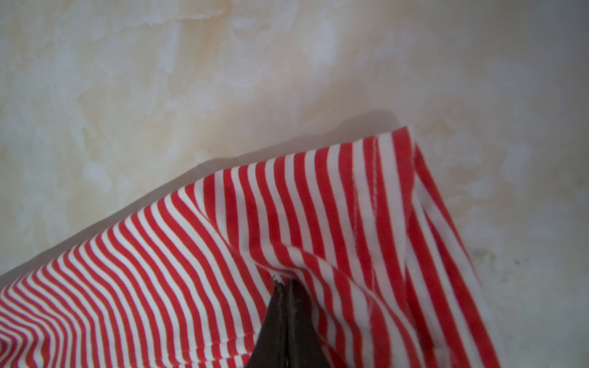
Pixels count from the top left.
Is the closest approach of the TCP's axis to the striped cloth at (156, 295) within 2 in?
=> No.
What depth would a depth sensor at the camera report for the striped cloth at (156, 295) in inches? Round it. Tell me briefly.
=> Estimated at 5 in.
